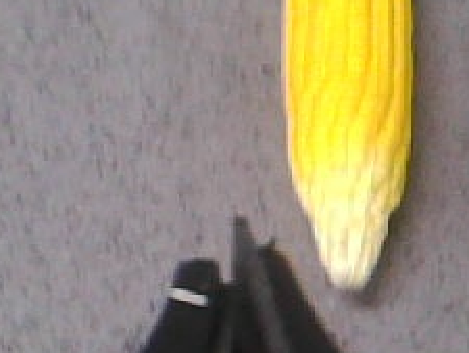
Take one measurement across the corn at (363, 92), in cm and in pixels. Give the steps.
True span ≈ 4.4 cm
Endpoints: (286, 92), (409, 92)
Span in pixels = 409 - 286 = 123 px
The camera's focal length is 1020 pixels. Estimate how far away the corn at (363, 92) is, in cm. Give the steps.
Distance from the camera = focal length * true span / span in pixels = 1020 * 4.4 / 123 = 36.5 cm
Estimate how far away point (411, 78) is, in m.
0.383
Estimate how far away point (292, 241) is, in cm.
36.7
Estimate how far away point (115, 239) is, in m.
0.369
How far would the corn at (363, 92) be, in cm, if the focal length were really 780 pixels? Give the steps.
Distance from the camera = focal length * true span / span in pixels = 780 * 4.4 / 123 = 27.9 cm
